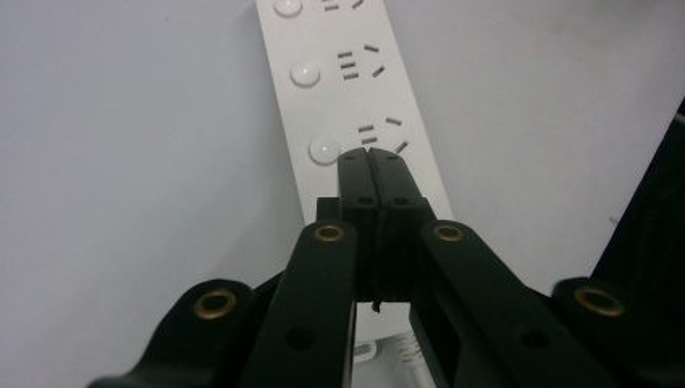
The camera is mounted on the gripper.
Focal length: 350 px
what depth is the power strip @ x=348, y=89 at
[m] A rough figure will do. Digits only.
Answer: 0.18
Please tell me the depth of pixel x=251, y=207 as seen from the camera. [m] A rough figure will do. Digits only.
Answer: 0.19
Please determine whether the round button @ x=323, y=151 is closer to the camera than pixel x=616, y=332. (Y/N)
Answer: N
Pixel x=372, y=206 nearer to the lens than pixel x=288, y=248? (Y/N)
Answer: Y
Between the power strip @ x=348, y=89 and the round button @ x=323, y=151, how far is it? [m] A rough figure will do. Digits only.
Answer: 0.04
Estimate the camera's range to pixel x=138, y=320. [m] A rough figure will do. Digits only.
Answer: 0.18
